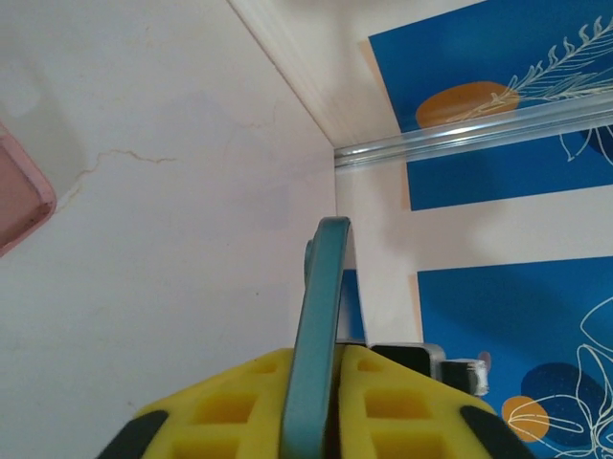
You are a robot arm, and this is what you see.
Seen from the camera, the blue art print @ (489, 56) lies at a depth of 50 cm.
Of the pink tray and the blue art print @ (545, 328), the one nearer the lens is the pink tray.
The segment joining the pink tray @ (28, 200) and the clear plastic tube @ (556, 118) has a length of 71 cm.
